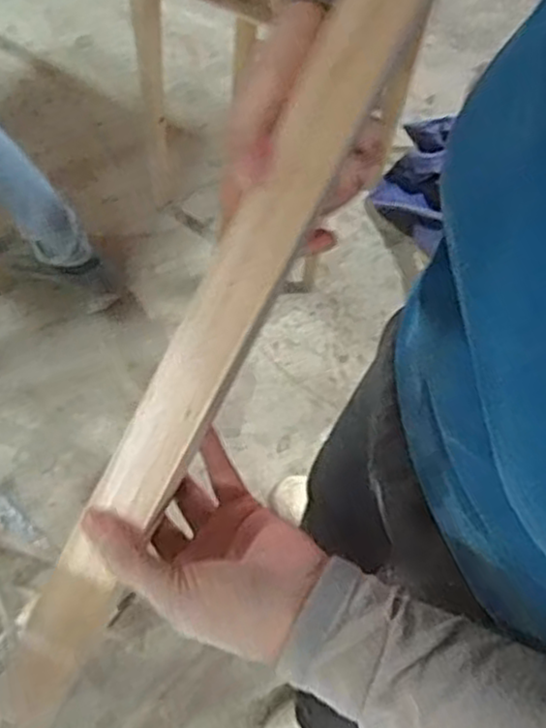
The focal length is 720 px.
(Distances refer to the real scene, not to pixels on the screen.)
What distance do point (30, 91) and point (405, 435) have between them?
163.1 centimetres

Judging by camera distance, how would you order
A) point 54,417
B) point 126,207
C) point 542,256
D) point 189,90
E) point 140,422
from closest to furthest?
point 542,256 < point 140,422 < point 54,417 < point 126,207 < point 189,90

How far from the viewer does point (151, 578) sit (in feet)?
1.142

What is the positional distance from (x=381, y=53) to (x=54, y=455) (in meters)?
1.152

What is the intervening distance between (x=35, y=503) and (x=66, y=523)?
0.068m

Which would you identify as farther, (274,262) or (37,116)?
(37,116)

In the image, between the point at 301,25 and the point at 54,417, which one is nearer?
the point at 301,25

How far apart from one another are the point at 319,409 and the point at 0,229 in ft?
2.525

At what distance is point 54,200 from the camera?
3.998 feet

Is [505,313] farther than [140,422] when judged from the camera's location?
No

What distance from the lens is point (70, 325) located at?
1.452 metres

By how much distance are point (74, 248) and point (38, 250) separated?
66 millimetres

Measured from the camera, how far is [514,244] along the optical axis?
26.6 cm

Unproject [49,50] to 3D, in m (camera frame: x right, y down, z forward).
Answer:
(-0.586, -0.821, 1.788)

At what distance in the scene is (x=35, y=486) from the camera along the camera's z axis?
128.4 centimetres

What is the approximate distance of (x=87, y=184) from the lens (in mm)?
1595

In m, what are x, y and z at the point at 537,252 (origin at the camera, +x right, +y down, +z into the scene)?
(0.092, -0.040, 0.255)

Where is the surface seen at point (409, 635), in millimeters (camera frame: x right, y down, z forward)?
(59, 117, 338)

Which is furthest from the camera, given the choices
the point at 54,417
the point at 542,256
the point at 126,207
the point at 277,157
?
the point at 126,207

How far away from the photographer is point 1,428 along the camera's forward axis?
1.332 meters

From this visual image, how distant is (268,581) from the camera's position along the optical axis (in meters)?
0.352

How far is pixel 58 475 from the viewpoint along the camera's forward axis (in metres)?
1.304

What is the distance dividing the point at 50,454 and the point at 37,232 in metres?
0.400
